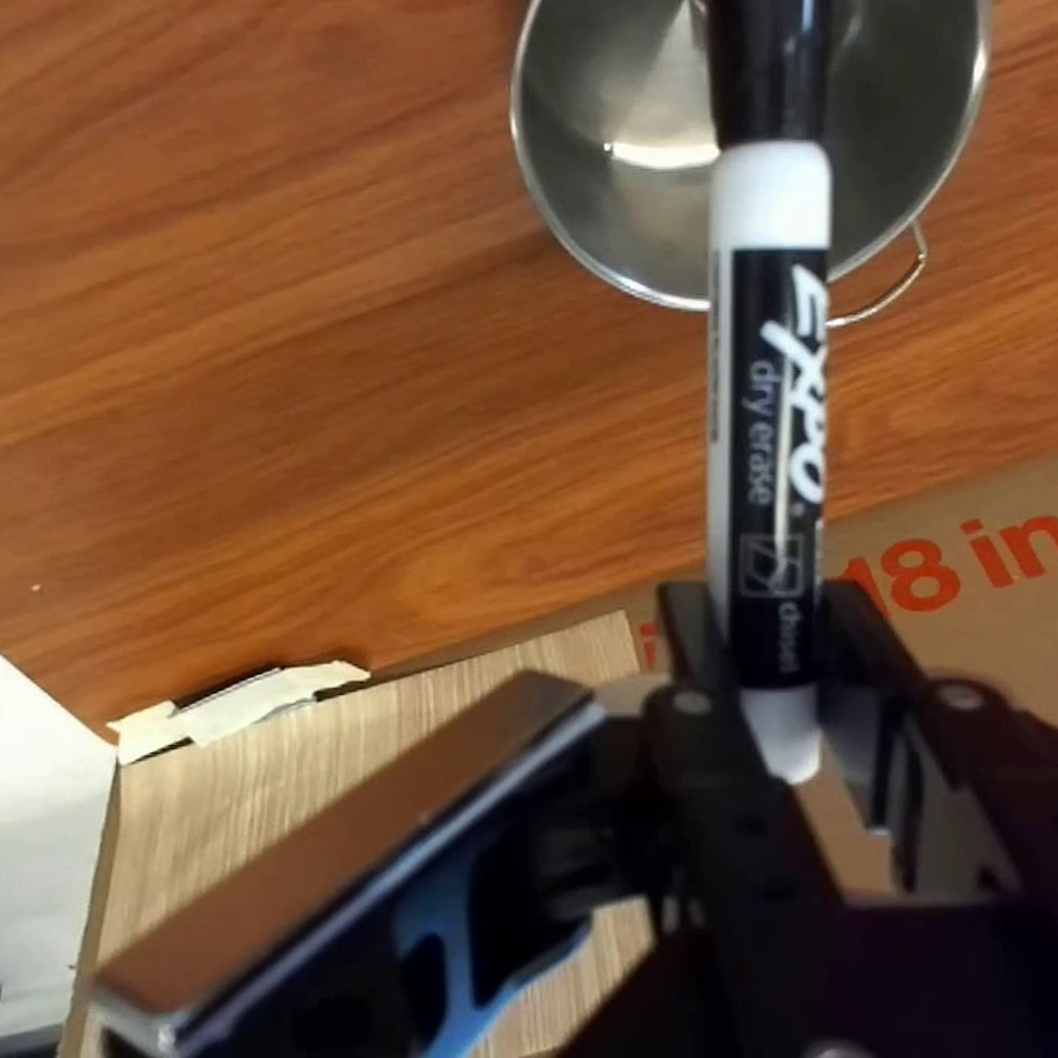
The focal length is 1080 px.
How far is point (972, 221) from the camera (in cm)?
32.7
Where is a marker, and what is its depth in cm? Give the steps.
Position in the image: (769, 215)
Edge pixels: (709, 390), (825, 390)
Size in pixels = 825 - 709 = 116 px
Actual size ≈ 1.6 cm
Distance = focal length × actual size / size in pixels = 1080 × 1.6 / 116 = 14.9 cm
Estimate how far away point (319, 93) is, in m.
0.276
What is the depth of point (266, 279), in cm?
31.1
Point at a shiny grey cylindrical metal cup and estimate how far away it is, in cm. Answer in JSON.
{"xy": [612, 127], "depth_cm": 27.0}
